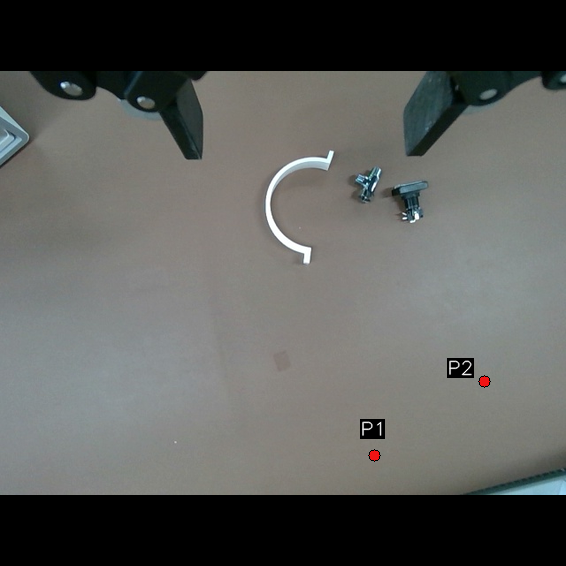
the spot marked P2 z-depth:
576 millimetres
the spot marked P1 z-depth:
561 millimetres
